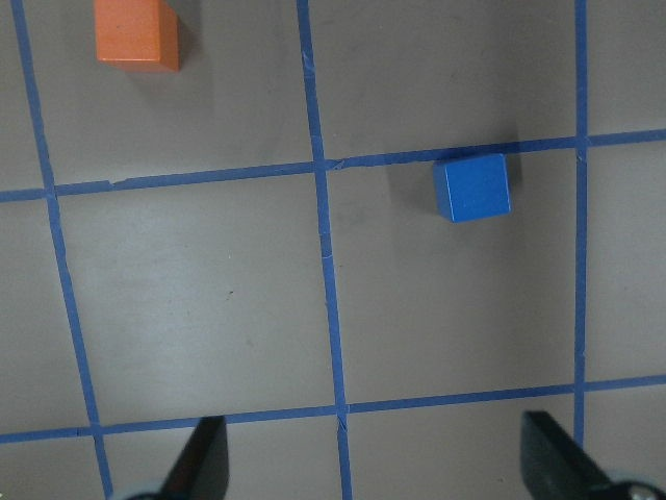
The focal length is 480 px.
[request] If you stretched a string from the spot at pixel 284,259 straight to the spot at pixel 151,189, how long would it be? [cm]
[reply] 13.7
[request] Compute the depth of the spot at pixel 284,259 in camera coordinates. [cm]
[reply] 45.4
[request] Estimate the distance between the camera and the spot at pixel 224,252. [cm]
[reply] 45.2
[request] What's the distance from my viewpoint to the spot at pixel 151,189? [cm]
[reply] 44.0
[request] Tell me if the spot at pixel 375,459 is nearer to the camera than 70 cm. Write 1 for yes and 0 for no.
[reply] 1
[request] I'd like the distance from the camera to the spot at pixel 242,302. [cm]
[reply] 46.1
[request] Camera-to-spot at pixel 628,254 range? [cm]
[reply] 45.6
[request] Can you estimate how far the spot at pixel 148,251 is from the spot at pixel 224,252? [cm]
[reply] 7.1
